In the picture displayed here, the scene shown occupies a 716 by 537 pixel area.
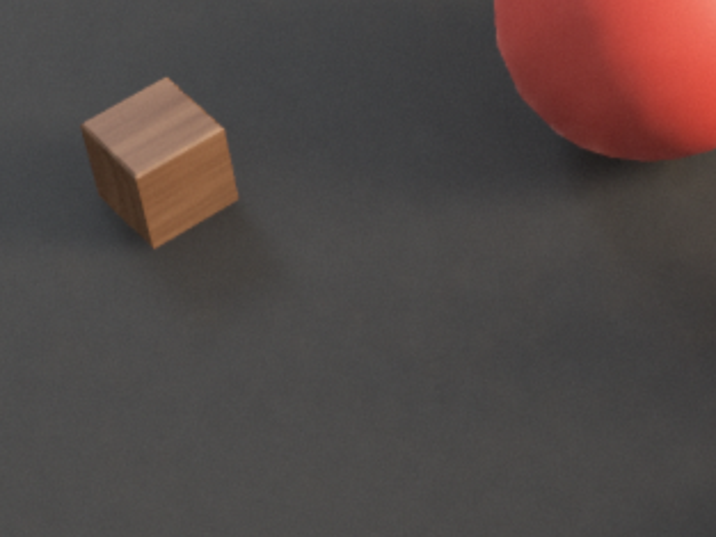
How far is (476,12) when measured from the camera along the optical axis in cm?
64.6

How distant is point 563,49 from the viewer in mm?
557

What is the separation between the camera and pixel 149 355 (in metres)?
0.572

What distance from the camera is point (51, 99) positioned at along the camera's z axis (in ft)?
2.100

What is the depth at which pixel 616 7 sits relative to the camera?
0.549 meters

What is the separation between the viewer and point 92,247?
0.599 metres

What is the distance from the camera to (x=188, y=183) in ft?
1.936
